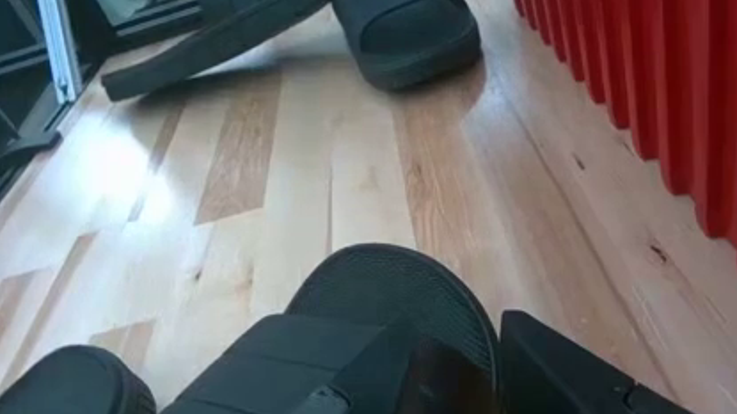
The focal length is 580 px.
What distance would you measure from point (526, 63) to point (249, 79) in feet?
0.827

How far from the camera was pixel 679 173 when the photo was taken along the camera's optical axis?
25.0 cm

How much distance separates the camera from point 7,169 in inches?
20.83

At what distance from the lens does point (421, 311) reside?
0.714ft

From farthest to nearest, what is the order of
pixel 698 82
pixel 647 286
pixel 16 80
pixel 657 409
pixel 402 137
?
1. pixel 16 80
2. pixel 402 137
3. pixel 647 286
4. pixel 698 82
5. pixel 657 409

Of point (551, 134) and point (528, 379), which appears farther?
point (551, 134)

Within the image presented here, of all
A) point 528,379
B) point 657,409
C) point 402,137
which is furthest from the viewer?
point 402,137

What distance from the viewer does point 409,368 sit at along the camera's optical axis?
0.079m

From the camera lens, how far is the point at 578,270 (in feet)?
0.810

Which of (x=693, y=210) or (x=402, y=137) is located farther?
(x=402, y=137)

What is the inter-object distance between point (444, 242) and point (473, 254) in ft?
0.061

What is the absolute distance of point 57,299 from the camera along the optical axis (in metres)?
0.347

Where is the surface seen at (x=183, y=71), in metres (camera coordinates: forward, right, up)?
(0.521, -0.161, 0.118)

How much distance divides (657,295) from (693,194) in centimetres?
5.2

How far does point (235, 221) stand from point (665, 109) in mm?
244

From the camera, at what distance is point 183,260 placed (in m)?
0.342

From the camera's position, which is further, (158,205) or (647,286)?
(158,205)

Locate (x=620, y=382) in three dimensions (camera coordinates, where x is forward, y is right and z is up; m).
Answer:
(0.071, 0.033, -0.023)

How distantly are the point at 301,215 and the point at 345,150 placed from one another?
66 millimetres

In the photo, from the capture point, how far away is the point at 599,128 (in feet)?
1.055

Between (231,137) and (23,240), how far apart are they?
0.160 meters

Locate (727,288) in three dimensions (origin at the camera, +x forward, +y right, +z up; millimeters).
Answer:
(216, 142, -32)

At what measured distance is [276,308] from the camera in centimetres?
28.7
